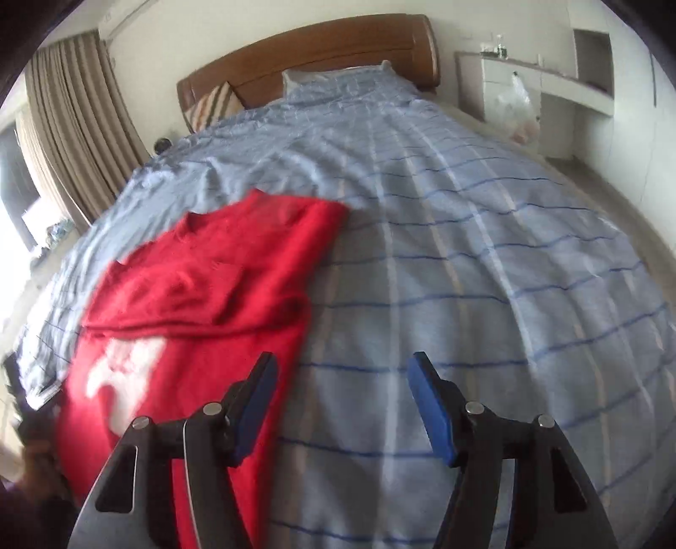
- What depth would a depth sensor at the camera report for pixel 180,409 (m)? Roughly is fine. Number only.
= 0.14
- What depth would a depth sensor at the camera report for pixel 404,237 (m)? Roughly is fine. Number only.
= 0.22
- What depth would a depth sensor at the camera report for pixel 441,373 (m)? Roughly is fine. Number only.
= 0.14
